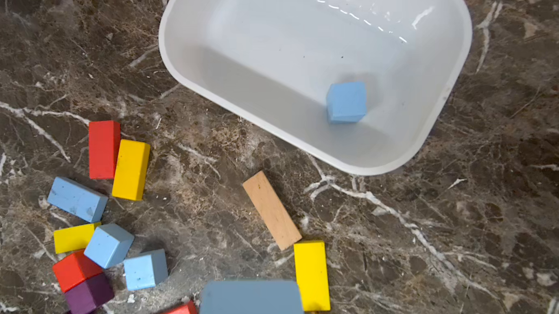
For this image, determine the depth of the white dish. In mm, please. Just the number.
293
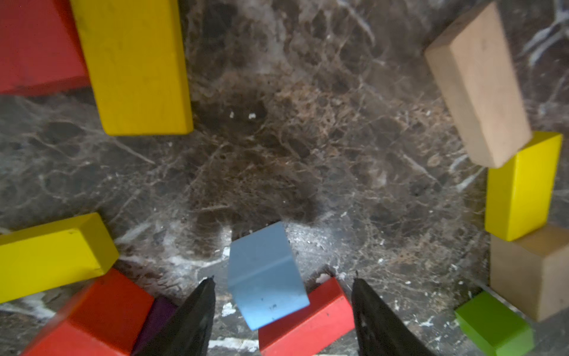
For this image, determine the depth of the blue block located at (267, 289). In mm, please. Just the number.
87
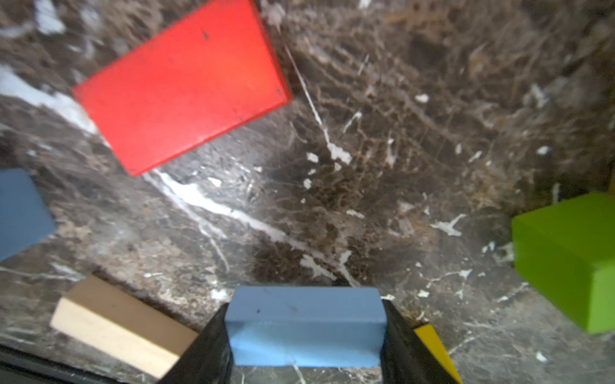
For this image, determine the depth of the blue block located at (302, 325). In mm, please. Just the number.
80
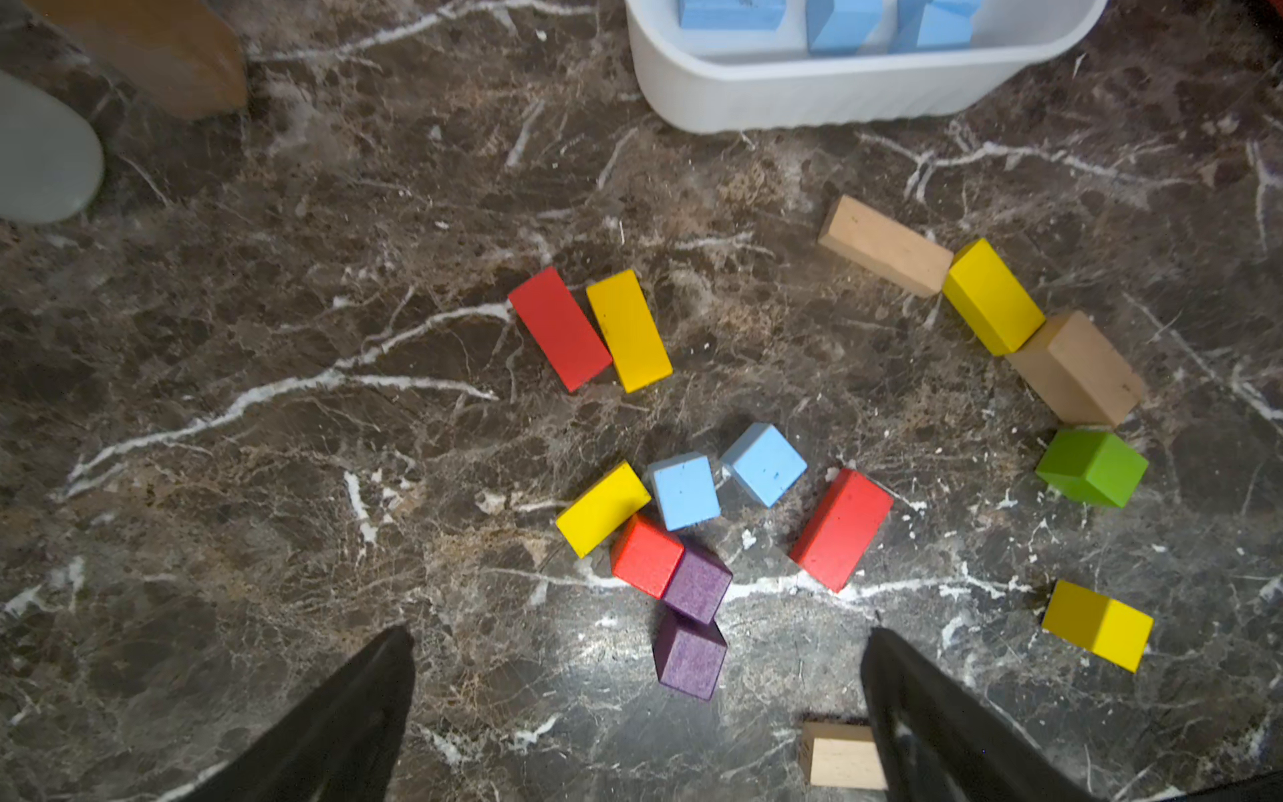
For this image, determine the depth of the yellow bar located at (617, 496). In mm, please. Just the number.
246
